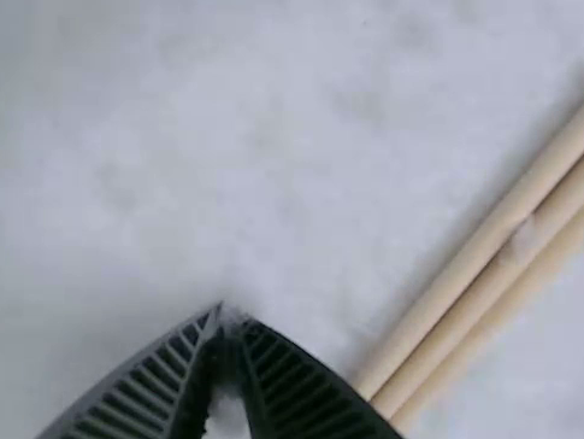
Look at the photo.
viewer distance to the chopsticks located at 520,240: 11.7 centimeters
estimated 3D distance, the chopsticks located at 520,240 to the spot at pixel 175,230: 7.3 centimeters
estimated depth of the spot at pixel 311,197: 11.5 centimeters
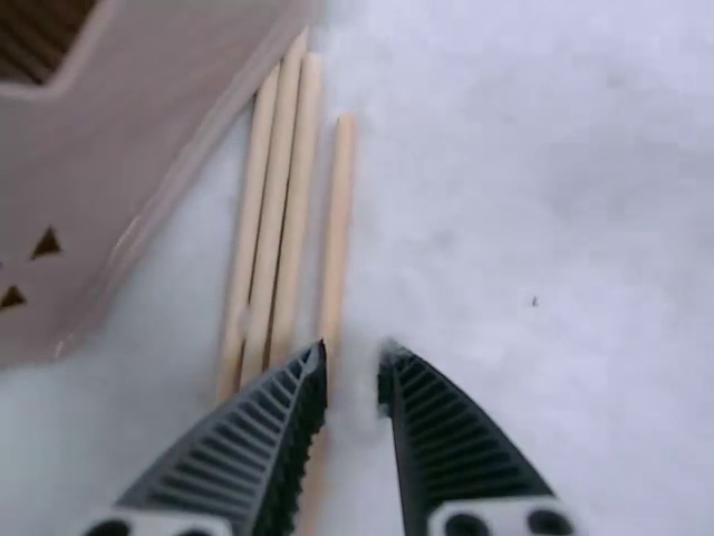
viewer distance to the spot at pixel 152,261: 14.6 centimeters
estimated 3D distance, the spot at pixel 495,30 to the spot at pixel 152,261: 11.1 centimeters
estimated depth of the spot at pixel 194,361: 15.1 centimeters
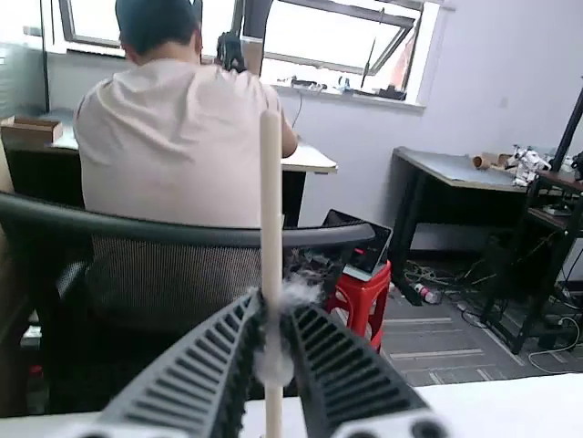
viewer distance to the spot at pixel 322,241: 52.8 centimeters
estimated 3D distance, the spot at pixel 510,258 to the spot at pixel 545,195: 36.5 centimeters
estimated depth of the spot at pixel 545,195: 195.7 centimeters
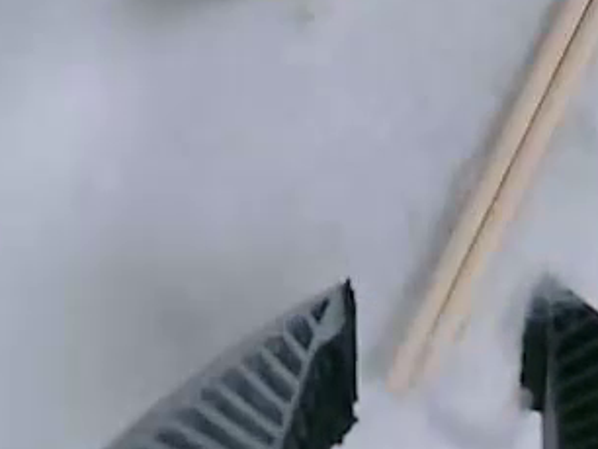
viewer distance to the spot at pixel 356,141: 23.0 centimeters
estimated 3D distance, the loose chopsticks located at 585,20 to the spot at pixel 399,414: 11.3 centimeters
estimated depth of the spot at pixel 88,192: 25.9 centimeters
